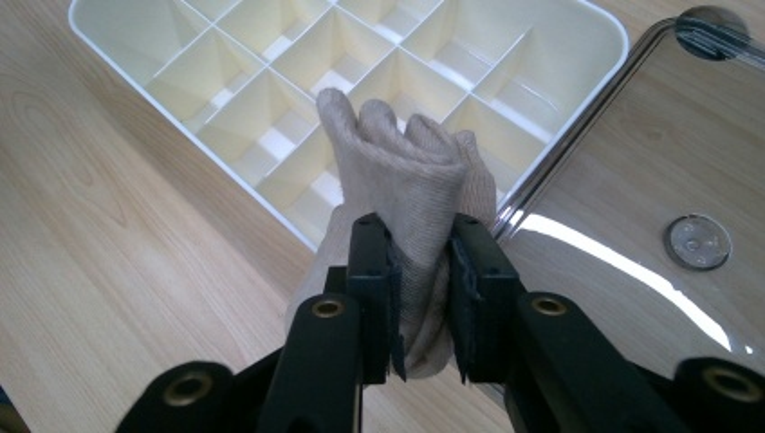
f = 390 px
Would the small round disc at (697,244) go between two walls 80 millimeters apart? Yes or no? Yes
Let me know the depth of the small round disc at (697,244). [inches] ~9.5 inches
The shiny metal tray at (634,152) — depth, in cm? ~26.4 centimeters
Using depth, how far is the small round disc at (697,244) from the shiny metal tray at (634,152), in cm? ~6.9 centimeters
